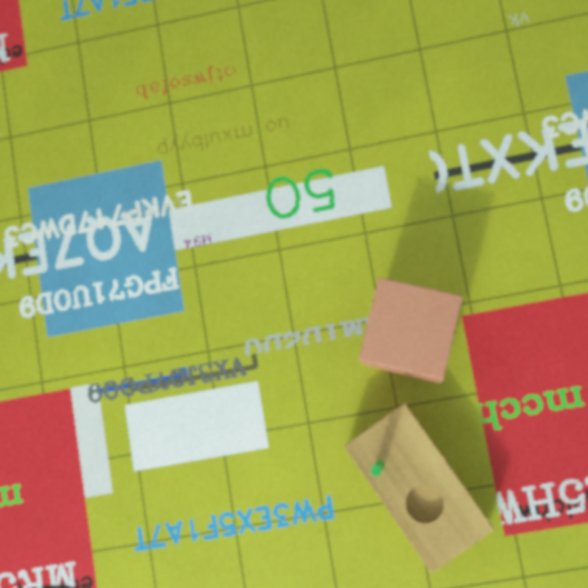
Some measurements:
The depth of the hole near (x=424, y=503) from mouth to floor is 0.007 m.
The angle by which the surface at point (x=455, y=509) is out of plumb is 90 degrees.
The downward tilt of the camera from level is 77 degrees.
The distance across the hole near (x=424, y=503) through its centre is 0.016 m.
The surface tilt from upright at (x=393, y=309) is 90 degrees.
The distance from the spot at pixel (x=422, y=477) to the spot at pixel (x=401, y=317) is 0.067 m.
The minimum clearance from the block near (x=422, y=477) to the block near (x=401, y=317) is 0.012 m.
